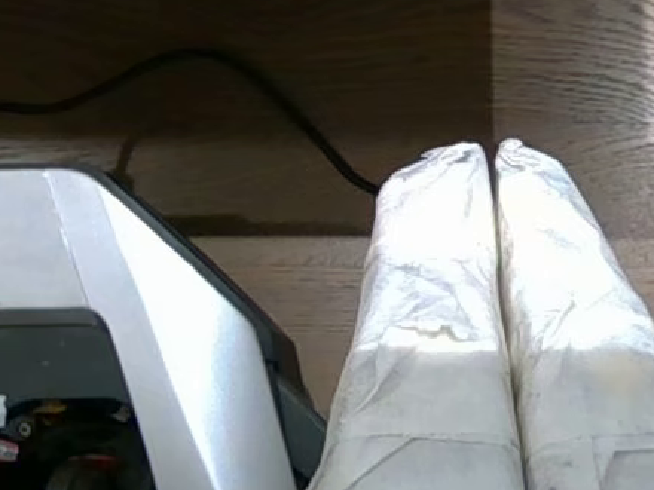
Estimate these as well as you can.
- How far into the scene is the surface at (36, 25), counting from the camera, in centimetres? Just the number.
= 90.0
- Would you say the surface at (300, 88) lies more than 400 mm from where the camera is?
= Yes.
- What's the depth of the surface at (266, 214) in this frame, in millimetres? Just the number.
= 860
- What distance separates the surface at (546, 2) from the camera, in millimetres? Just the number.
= 851
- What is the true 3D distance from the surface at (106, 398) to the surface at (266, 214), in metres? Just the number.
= 0.288
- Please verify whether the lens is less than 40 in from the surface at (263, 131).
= Yes.
